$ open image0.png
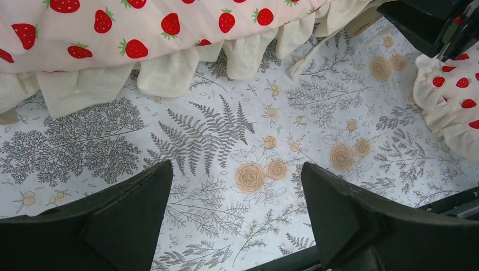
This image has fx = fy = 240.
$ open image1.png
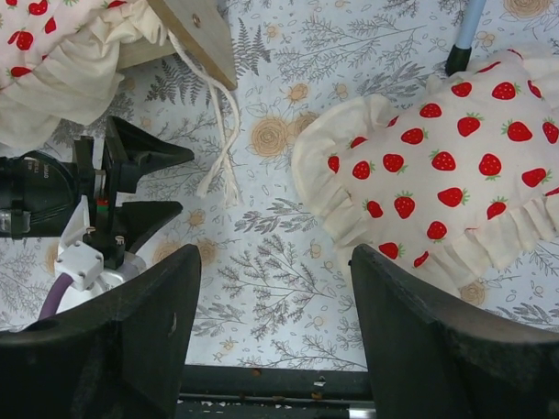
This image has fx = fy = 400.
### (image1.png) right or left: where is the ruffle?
left

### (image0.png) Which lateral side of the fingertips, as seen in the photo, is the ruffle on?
right

